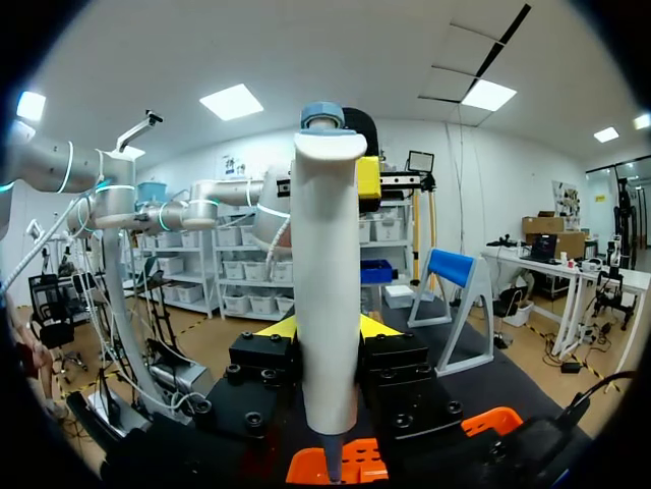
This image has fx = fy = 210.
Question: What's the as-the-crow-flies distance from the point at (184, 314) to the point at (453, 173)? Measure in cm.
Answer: Close to 429.4 cm.

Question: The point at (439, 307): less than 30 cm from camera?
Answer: no

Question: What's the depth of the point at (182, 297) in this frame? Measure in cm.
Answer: It's about 257.1 cm away.

